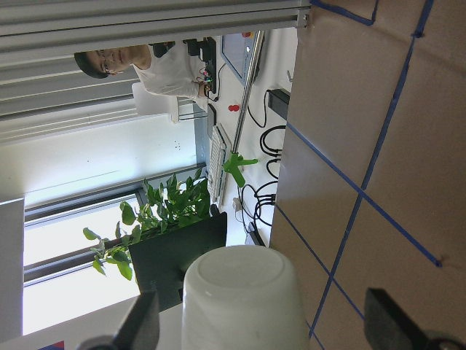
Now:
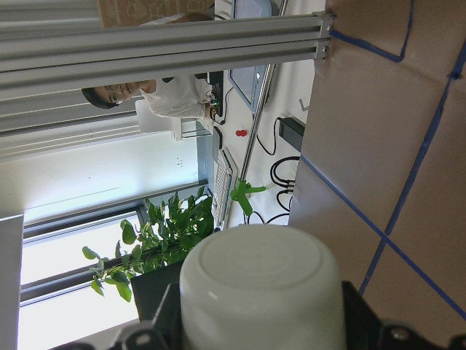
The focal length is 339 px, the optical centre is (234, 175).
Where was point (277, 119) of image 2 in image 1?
[267, 92]
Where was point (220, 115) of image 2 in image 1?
[213, 92]
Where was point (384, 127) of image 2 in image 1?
[359, 89]
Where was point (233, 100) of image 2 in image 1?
[225, 76]
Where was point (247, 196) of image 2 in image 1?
[241, 169]
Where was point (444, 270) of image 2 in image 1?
[411, 217]
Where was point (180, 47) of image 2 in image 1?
[168, 14]
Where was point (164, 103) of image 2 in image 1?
[158, 80]
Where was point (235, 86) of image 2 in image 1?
[227, 61]
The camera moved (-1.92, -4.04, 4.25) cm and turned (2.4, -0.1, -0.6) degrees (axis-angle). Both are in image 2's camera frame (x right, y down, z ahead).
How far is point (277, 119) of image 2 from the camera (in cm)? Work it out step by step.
Same point in image 1: (267, 92)
Lens distortion: small
With the camera's turn undone = (267, 92) rotated by (-2.4, 0.1, 0.6) degrees = (268, 107)
Shift in y = 107 - 119 = -12 px
Pixels from centre = 107 - 175 = -68 px
Depth = (focal length × move down - pixels from centre × move ahead) / shift = (339 × (-4.04) - (-68) × 4.25) / (-12) = (-1369.56 - (-289)) / (-12) = -1080.56 / (-12) = 90.0 cm
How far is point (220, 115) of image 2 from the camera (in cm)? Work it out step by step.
Same point in image 1: (213, 92)
Lens distortion: small
With the camera's turn undone = (213, 92) rotated by (-2.4, 0.1, 0.6) degrees = (215, 107)
Shift in y = 107 - 115 = -8 px, too small to triangulate
Depth ≈ 126.7 cm
